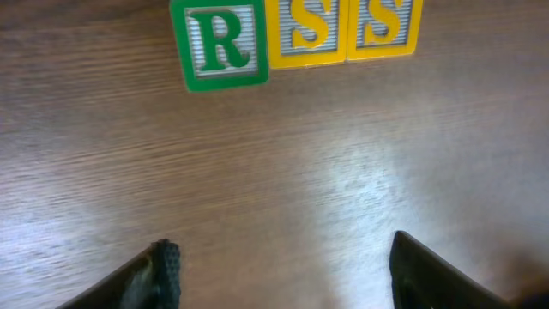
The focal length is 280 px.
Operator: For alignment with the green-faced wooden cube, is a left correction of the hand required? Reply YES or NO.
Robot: YES
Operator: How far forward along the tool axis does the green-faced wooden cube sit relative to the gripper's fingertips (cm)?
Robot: 3.2 centimeters
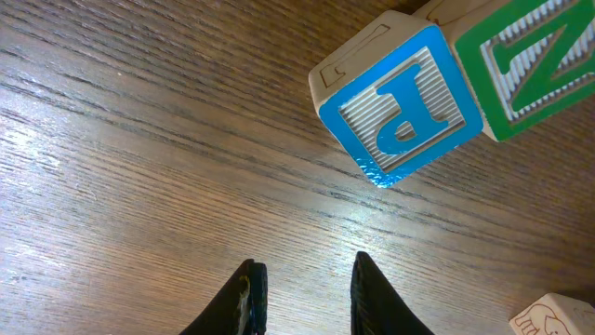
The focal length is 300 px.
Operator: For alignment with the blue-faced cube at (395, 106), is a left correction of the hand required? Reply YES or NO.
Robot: NO
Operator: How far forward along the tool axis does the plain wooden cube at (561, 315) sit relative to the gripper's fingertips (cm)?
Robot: 2.9 centimeters
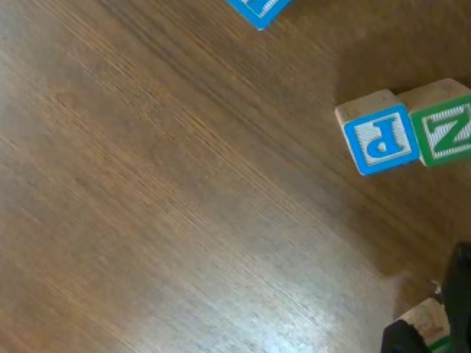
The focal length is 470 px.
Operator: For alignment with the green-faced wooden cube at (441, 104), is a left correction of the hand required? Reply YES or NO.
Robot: NO
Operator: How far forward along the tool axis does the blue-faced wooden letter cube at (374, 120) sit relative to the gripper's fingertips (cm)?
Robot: 13.0 centimeters
